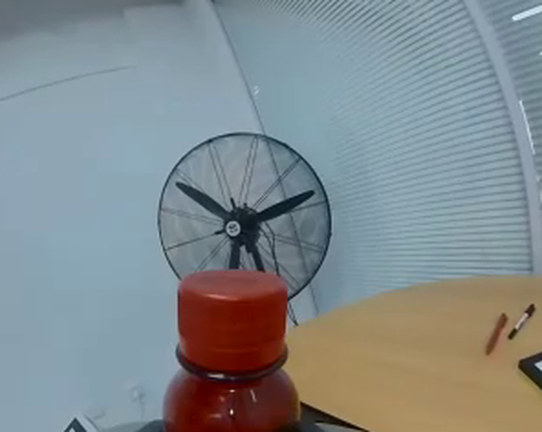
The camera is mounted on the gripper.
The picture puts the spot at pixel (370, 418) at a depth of 32.8 cm.
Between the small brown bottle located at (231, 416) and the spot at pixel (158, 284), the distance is 142.2 cm.
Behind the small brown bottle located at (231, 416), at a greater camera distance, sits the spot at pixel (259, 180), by 112.2 cm.
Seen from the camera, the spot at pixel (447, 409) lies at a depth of 30.1 cm.
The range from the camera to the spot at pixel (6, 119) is 109.0 cm.
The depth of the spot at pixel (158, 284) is 133.8 cm.
